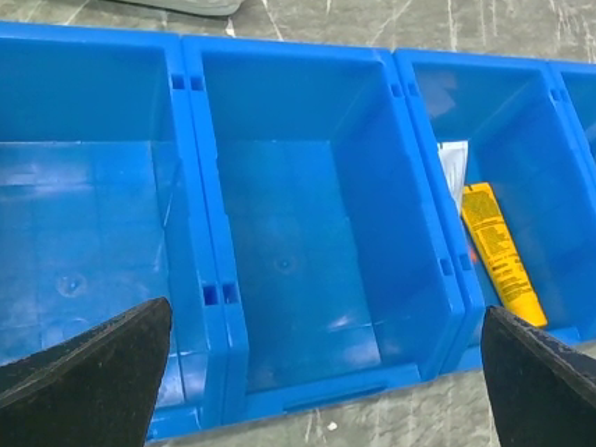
If I'm looking through this camera, how far away is the point at (219, 82)?
387 mm.

distance the point at (20, 251) and the point at (366, 358)
260 mm.

Give me the direct distance from the point at (241, 199) to the point at (219, 82).
98 mm.

The point at (529, 52) and the point at (241, 199): which of them is farther from the lens?
The point at (529, 52).

Find the real distance, not the image one, between the point at (529, 52) and the point at (311, 424).
505 mm.

Which is closer to the camera if you compare the point at (366, 358) and the point at (184, 322)?
The point at (184, 322).

distance camera the point at (20, 251)
384 mm.

camera to the point at (311, 424) distance pls
394 mm.

